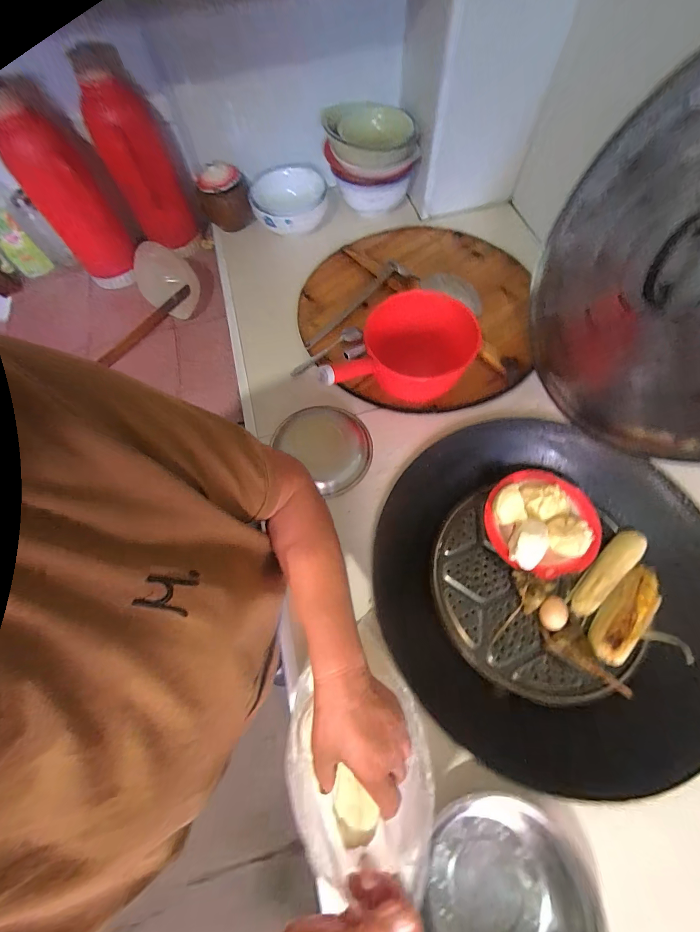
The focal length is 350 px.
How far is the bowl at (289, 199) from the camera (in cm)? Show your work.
Opposite edges: (249, 200), (328, 200)
Real span across the view ~ 19.5 cm
Span in the image = 328 - 249 = 79 px
Depth = focal length * real span / span in the image = 350 * 19.5 / 79 = 86.4 cm
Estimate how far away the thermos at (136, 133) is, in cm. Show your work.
Opposite edges: (77, 43), (191, 243)
Real span across the view ~ 52.1 cm
Span in the image = sqrt((191 - 77)**2 + (243 - 43)**2) = 230 px
Depth = focal length * real span / span in the image = 350 * 52.1 / 230 = 79.3 cm
